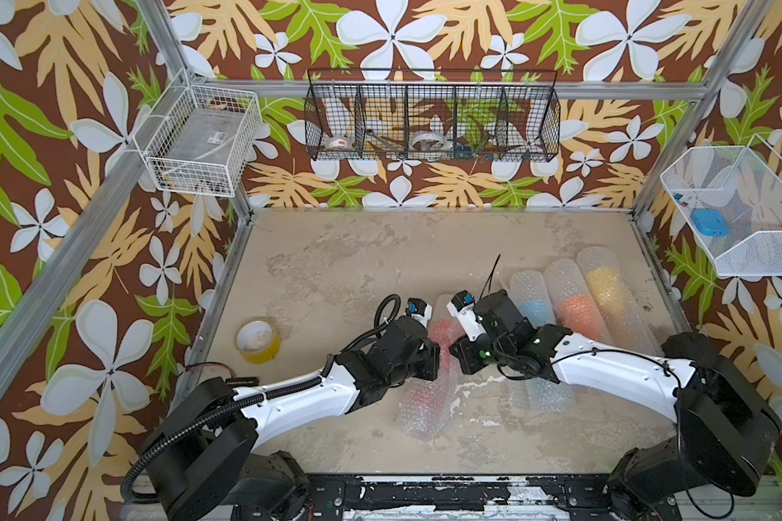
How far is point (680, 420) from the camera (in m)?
0.448
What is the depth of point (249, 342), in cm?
95.7
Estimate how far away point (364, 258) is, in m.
1.121
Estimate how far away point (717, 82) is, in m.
0.923
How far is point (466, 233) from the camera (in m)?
1.173
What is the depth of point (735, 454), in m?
0.430
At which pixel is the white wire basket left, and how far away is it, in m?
(195, 139), 0.870 m
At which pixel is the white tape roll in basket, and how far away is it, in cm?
(421, 141), 98.7 cm
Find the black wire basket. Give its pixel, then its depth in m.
(378, 114), 1.019 m
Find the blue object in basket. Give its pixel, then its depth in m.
(713, 223), 0.834 m
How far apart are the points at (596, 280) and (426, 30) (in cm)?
68.5
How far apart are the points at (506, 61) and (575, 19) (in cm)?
15.6
